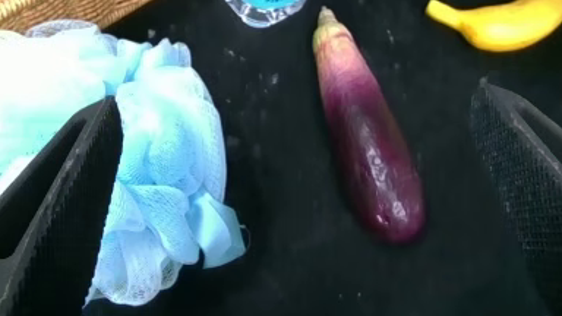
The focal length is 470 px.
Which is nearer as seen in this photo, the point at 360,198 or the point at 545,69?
the point at 360,198

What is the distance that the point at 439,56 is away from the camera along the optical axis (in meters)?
0.357

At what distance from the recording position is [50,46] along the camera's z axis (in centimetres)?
18.8

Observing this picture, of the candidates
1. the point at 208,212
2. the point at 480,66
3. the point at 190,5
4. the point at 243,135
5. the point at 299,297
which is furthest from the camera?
the point at 480,66

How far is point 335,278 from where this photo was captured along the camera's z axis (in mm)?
286

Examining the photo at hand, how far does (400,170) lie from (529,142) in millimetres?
181

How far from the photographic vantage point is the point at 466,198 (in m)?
0.320

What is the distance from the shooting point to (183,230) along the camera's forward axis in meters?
0.204

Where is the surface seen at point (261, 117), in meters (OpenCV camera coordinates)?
(-0.013, -0.027, 0.312)

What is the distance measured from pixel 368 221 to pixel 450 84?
0.442 feet

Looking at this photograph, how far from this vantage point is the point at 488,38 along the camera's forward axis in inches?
13.87

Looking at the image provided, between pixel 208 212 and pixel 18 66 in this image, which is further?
pixel 208 212

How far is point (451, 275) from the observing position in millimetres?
300

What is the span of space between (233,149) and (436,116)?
0.483 ft

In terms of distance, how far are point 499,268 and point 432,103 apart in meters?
0.117

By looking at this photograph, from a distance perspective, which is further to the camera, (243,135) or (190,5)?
(190,5)

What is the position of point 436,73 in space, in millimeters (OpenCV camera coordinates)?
(115, -63, 351)

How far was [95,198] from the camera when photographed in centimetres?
10.1

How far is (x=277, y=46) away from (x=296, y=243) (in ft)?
0.455

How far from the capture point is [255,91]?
0.318 metres

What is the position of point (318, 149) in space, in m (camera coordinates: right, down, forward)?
(0.024, -0.006, 0.312)

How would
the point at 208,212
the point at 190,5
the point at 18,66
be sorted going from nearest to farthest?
the point at 18,66 → the point at 208,212 → the point at 190,5

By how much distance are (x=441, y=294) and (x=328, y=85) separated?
14.4 centimetres
